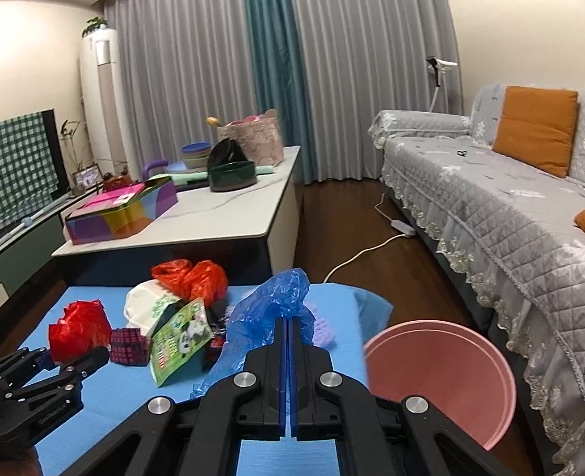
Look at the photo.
The point at 426,369 is how far from the camera?
Answer: around 40.6 centimetres
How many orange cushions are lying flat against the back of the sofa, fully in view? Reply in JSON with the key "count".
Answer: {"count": 1}
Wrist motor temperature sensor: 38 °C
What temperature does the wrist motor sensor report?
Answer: 38 °C
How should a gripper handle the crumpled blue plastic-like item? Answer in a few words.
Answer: Pinch a fold gently and lift slowly.
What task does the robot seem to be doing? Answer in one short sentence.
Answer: It seems to be picking up crumpled bags and other items from the blue-covered table.
nearer the camera? the blue bag seen at 273,305 or the pink bin seen at 442,368
Answer: the blue bag
